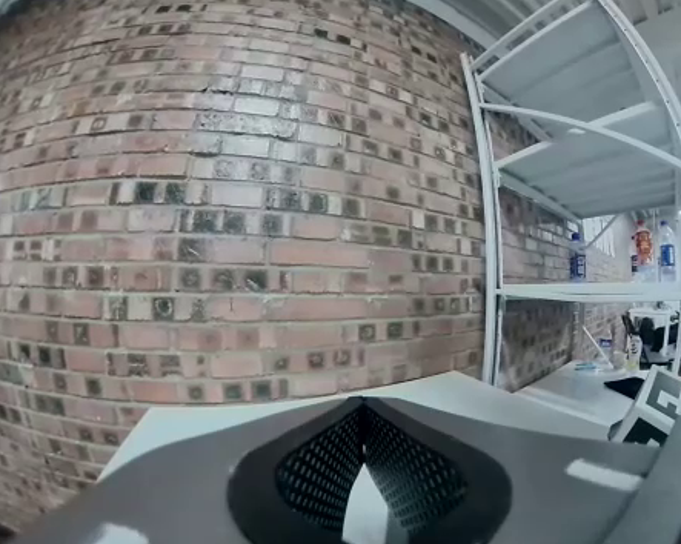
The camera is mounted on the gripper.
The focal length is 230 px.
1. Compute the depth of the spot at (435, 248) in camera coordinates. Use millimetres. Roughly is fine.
The spot at (435, 248) sits about 642 mm away.
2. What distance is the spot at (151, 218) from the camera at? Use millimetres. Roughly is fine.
It's 424 mm away.
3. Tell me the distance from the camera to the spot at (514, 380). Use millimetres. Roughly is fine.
The spot at (514, 380) sits about 765 mm away.
